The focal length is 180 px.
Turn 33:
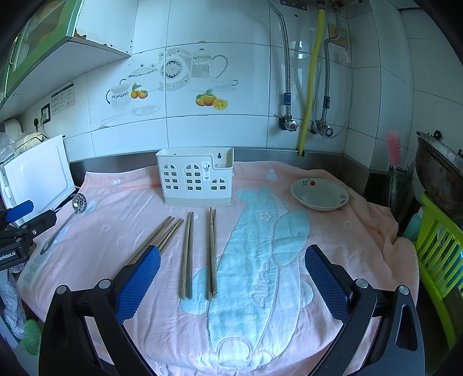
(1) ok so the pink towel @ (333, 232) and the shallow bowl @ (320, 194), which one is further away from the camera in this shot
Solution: I'd go with the shallow bowl.
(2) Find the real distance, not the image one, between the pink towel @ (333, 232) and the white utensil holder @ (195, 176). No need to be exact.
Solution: Around 36cm.
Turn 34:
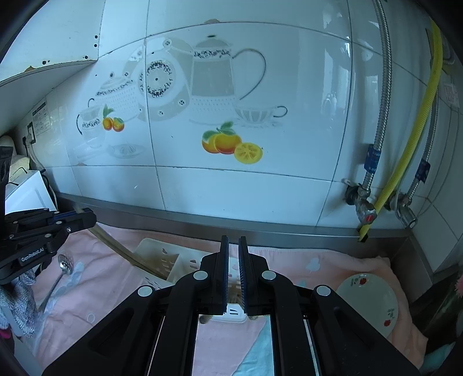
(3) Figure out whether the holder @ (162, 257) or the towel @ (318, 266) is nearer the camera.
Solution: The holder, by the look of it.
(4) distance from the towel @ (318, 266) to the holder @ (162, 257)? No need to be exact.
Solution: Looks like 33cm.
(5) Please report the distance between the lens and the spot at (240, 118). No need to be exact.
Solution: It's 25cm away.
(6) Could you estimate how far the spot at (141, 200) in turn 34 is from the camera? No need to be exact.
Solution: 38cm, roughly.
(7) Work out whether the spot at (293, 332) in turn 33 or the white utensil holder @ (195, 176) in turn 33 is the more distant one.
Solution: The white utensil holder @ (195, 176) in turn 33 is more distant.
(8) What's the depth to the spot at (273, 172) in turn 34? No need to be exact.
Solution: It's 29cm away.
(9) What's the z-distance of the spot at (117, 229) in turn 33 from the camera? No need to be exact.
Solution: About 37cm from the camera.
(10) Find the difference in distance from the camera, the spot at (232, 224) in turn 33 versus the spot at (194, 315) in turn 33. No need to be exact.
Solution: Just about 19cm.
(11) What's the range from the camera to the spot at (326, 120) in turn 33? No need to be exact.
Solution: The camera is 53cm from the spot at (326, 120) in turn 33.
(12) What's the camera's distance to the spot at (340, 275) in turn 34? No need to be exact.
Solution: That's 33cm.
